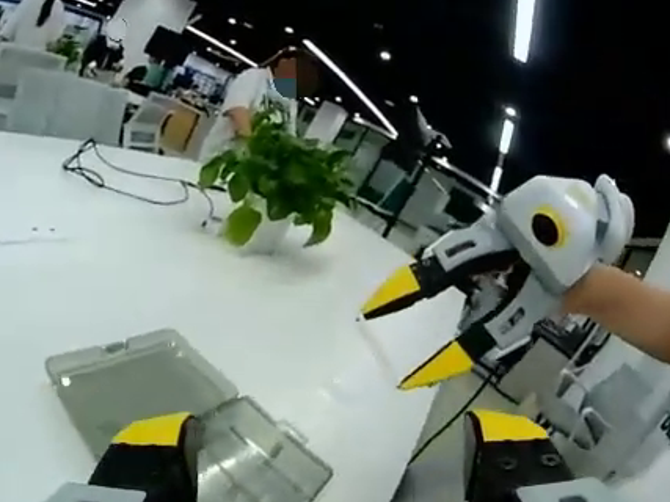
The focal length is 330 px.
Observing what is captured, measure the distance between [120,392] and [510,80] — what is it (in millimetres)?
4256

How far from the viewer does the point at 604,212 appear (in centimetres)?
16.1

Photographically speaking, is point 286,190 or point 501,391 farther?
point 501,391

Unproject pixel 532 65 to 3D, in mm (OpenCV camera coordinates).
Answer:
(2070, -1983, 2615)

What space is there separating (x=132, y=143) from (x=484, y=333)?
2.90 meters

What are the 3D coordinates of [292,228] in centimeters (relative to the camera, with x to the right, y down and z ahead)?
(-14.1, -7.7, 109.8)

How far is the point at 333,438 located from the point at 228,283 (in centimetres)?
32.3

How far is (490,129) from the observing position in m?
4.45

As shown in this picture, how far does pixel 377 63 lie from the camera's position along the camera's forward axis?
4.41 m

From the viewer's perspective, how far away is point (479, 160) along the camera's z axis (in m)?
5.29

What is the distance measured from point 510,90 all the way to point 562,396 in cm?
339.9

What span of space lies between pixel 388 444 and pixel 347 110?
5.78 m

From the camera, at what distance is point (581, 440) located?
4.283 ft

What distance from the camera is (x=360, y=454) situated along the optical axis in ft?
1.13

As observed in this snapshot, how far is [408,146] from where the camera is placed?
2100 mm

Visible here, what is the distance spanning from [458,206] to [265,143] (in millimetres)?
4978

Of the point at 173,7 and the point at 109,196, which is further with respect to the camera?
the point at 173,7

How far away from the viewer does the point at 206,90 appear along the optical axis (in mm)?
4740

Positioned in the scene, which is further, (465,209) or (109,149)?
(465,209)

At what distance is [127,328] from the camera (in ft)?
1.08

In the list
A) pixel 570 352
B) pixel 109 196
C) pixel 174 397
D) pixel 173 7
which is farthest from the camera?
pixel 173 7

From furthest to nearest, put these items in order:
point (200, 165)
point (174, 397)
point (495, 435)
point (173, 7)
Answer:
point (173, 7), point (200, 165), point (174, 397), point (495, 435)

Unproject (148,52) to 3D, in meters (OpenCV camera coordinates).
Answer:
(-1.961, -2.162, 2.654)
